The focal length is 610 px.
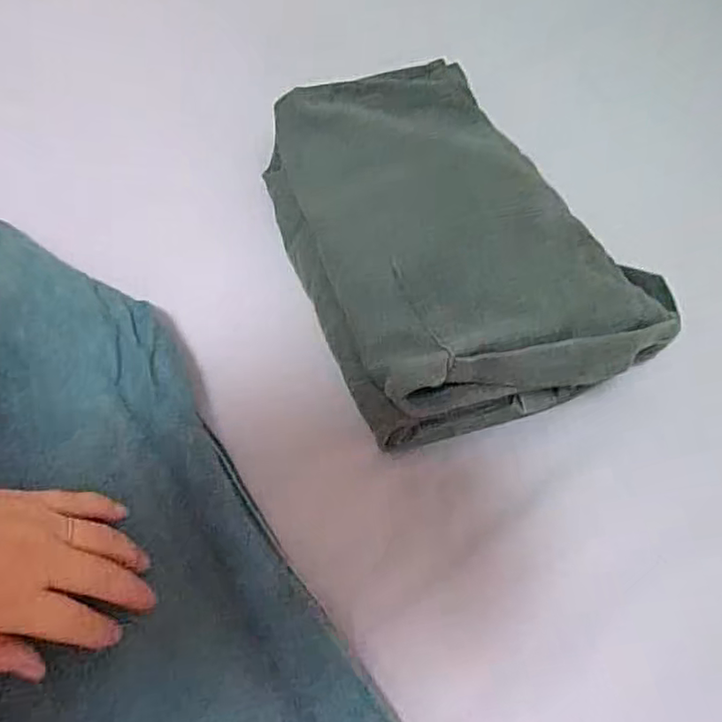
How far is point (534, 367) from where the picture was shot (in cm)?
36.0

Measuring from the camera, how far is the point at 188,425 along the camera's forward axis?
419mm

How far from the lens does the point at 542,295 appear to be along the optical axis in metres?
0.382

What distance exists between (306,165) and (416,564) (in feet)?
1.043

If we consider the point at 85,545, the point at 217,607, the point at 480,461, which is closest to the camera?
the point at 85,545

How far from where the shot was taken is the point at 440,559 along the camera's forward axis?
41.9cm

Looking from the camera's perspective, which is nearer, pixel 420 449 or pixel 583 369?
pixel 583 369

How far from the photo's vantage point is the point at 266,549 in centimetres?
41.1

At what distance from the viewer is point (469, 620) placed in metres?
0.412

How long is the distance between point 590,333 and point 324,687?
272 millimetres

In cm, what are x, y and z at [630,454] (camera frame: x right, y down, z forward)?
(19.6, 6.8, 44.5)

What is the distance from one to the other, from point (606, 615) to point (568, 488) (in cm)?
9.0

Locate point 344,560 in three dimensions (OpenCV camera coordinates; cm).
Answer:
(-1.2, 14.2, 43.5)

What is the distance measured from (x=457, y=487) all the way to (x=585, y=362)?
13.2 cm

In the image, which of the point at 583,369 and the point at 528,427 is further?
the point at 528,427

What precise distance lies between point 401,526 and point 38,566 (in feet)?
0.748

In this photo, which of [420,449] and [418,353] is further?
[420,449]

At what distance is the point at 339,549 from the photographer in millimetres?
439

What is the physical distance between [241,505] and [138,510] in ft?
0.221

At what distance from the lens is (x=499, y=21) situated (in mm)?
1008

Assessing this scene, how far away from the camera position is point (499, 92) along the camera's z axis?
1109 mm

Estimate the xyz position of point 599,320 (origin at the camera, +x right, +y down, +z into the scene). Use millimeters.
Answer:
(145, -24, 372)

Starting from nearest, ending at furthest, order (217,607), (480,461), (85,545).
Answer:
1. (85,545)
2. (217,607)
3. (480,461)
